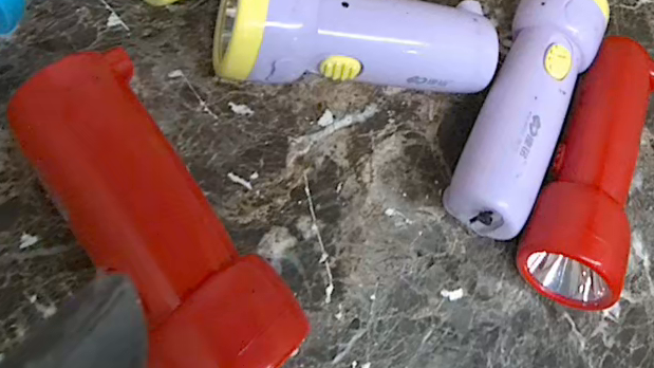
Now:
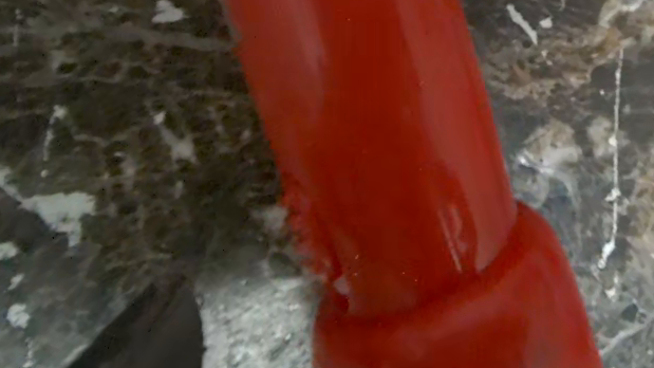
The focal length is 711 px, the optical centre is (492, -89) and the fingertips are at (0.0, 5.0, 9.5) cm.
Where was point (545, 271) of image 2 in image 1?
[251, 267]
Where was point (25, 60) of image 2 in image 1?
out of view
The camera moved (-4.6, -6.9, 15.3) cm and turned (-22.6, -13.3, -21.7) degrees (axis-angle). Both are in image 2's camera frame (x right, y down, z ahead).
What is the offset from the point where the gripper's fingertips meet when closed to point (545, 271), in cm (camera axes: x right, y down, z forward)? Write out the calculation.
Match in image 1: (251, 267)
Lens distortion: small
Corrected for the turn = (251, 267) rotated by (22.6, 13.3, 21.7) degrees = (386, -112)
Shift in y = -112 - 271 = -383 px
Pixels from centre = -112 - (-89) = -23 px
Depth = (focal length · move down - pixels from centre · move ahead) / shift = (711 · (-6.9) - (-23) · 15.3) / (-383) = (-4905.9 - (-351.9)) / (-383) = -4554 / (-383) = 11.9 cm
Right of the camera ≈ 0.9 cm
Down from the camera ≈ 5.6 cm
Offset = (right, down, depth) - fingertips = (0.9, 5.6, 11.9) - (0.0, 5.0, 9.5) = (0.9, 0.6, 2.4) cm
Would the fingertips close on that exact spot? no
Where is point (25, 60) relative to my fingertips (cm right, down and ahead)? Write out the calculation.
Match in image 1: out of view, so can't triangulate
Depth by eye ≈ 11.8 cm
Right of the camera ≈ -7.8 cm
Down from the camera ≈ 2.3 cm
Offset = (right, down, depth) - fingertips = (-7.8, 2.3, 11.8) - (0.0, 5.0, 9.5) = (-7.8, -2.7, 2.3) cm
Would the fingertips close on that exact spot? no
